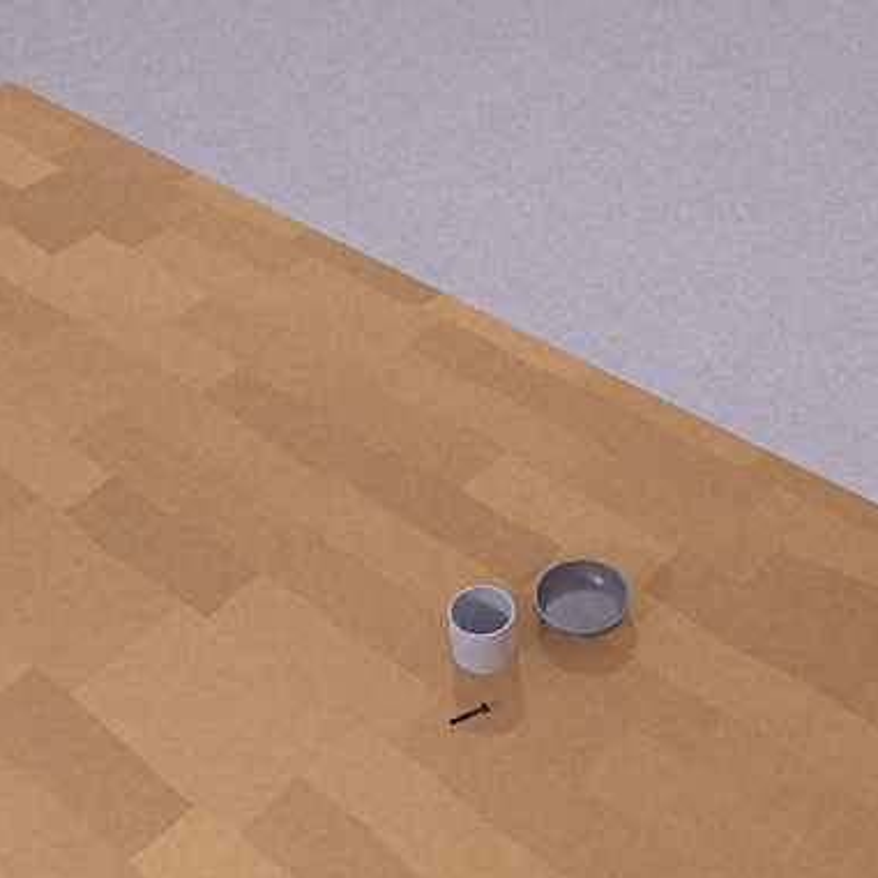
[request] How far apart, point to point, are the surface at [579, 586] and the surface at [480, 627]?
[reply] 8.5 cm
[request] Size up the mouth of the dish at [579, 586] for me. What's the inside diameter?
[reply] 6.9 cm
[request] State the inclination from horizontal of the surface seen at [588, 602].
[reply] 0 deg
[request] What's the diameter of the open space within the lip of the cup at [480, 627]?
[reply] 4.5 cm
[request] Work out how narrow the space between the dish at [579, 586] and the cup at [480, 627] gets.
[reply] 2.1 cm
